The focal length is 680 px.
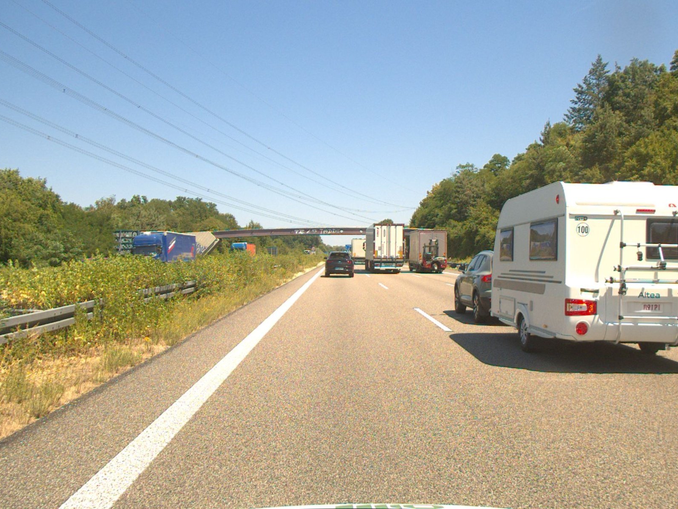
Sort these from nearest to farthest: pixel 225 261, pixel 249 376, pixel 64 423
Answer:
pixel 64 423 → pixel 249 376 → pixel 225 261

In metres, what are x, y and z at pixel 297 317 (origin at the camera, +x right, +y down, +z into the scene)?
(-1.01, 1.47, 16.63)

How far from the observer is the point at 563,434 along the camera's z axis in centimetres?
590

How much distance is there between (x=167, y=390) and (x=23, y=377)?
1475 millimetres

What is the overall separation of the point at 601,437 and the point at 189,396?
4182 mm

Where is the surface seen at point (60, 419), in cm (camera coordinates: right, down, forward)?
(-256, 145, 637)

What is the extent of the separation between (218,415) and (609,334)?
452 cm

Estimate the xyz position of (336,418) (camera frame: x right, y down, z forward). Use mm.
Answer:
(-27, 1477, 6474)

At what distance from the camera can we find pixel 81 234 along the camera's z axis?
7300 cm

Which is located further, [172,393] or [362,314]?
[362,314]

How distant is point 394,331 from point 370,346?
2.29 meters

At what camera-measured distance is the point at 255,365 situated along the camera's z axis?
9457 mm

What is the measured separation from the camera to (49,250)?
66557 millimetres

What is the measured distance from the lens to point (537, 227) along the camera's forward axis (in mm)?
10490

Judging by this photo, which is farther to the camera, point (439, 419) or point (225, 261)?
point (225, 261)

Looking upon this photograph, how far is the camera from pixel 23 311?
32.5ft

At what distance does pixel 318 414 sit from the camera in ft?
21.7

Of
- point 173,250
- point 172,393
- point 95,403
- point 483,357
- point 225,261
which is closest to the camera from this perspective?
point 95,403

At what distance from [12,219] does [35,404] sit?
210 ft

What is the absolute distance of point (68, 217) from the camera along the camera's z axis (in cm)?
7810

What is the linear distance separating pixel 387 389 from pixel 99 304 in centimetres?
590

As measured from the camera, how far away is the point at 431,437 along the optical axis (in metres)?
5.81
